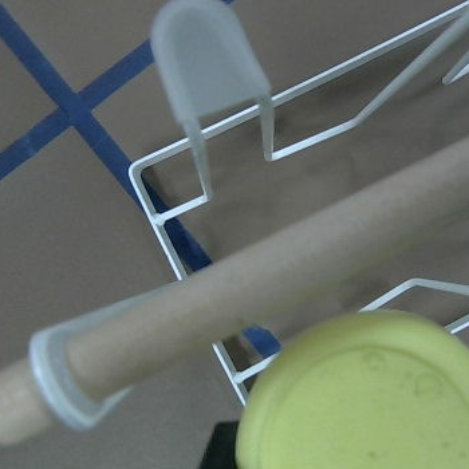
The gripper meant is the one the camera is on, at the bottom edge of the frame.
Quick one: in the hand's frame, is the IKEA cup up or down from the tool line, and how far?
Up: 0.7 in
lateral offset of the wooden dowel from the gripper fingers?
Right: 0.3 in
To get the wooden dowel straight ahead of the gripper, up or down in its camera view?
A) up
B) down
A) up
